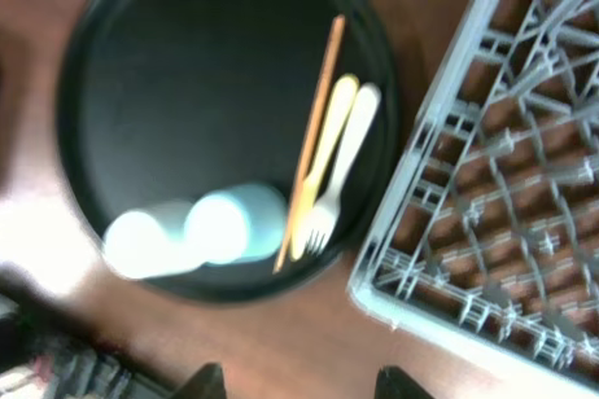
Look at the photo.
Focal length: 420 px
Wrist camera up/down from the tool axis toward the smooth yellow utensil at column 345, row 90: up
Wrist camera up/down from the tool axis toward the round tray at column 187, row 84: up
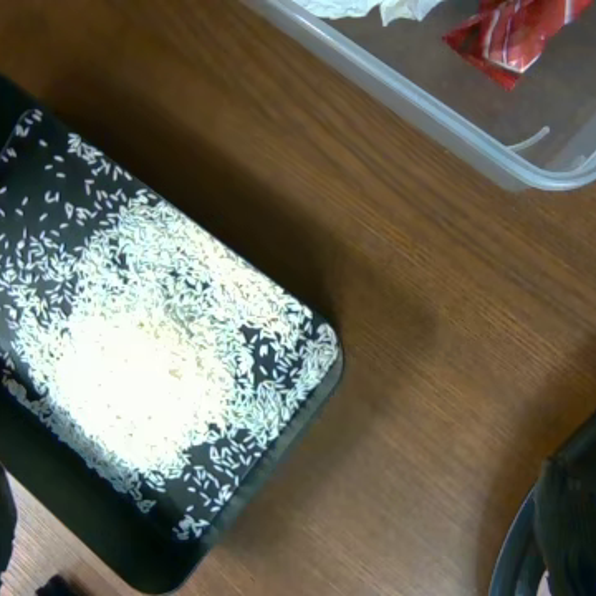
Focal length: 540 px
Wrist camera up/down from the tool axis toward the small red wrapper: up
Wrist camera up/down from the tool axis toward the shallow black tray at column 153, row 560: down
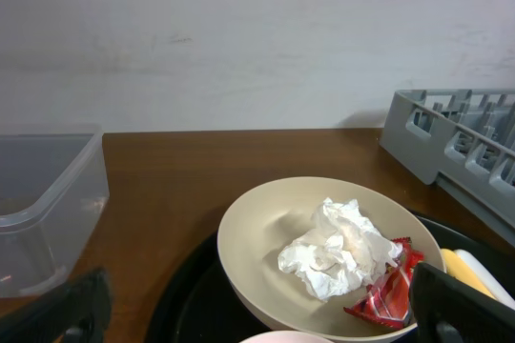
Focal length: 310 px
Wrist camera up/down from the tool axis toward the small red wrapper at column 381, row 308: down
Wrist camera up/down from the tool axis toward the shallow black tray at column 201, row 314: down
